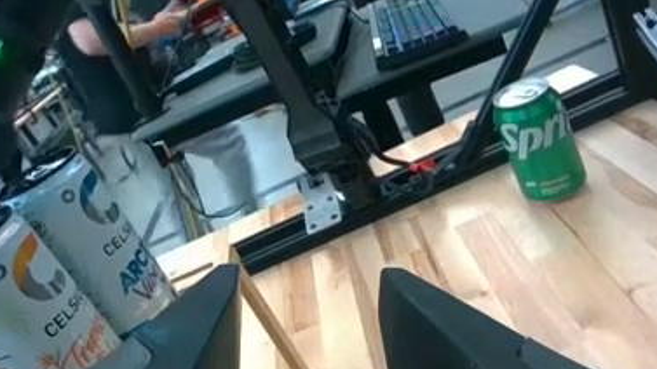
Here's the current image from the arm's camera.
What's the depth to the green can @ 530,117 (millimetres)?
554

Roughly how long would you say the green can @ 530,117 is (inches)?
5.1

